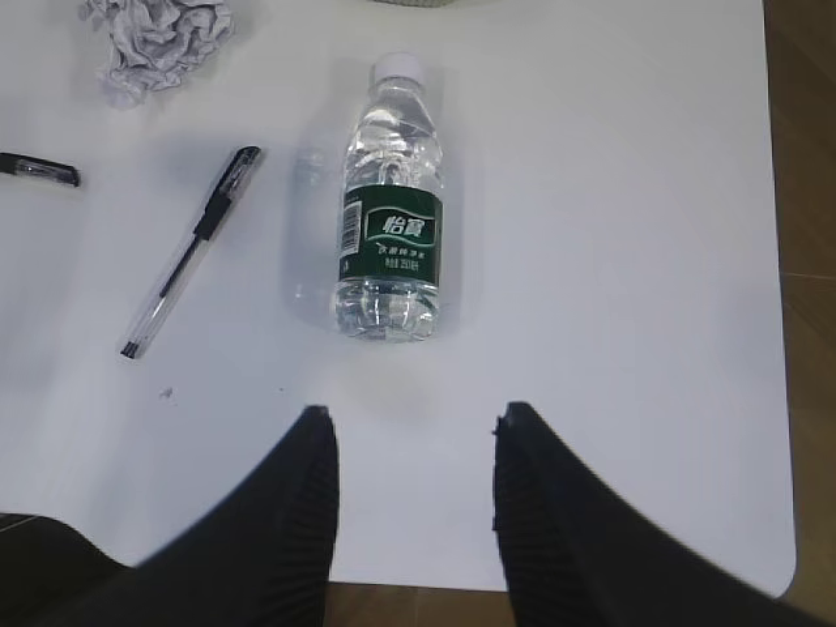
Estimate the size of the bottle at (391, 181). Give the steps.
Physical size ≈ 17.8 cm
Edges: (385, 340), (396, 54)
Apparent size = √((396 − 385)² + (340 − 54)²) = 286 px
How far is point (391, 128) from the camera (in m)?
0.387
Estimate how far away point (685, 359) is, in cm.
41.8
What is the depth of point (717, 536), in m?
0.394
